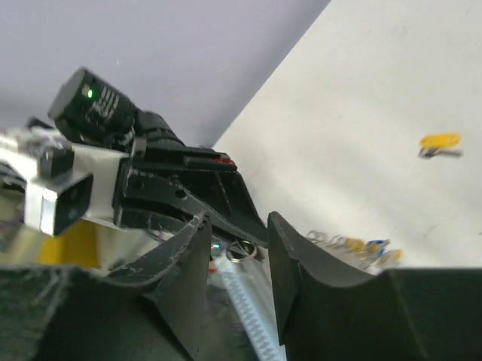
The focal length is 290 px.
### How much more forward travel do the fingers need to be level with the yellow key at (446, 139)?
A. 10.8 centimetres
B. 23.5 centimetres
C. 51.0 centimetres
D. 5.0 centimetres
B. 23.5 centimetres

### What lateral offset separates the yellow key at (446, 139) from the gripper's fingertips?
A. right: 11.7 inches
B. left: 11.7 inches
A. right: 11.7 inches

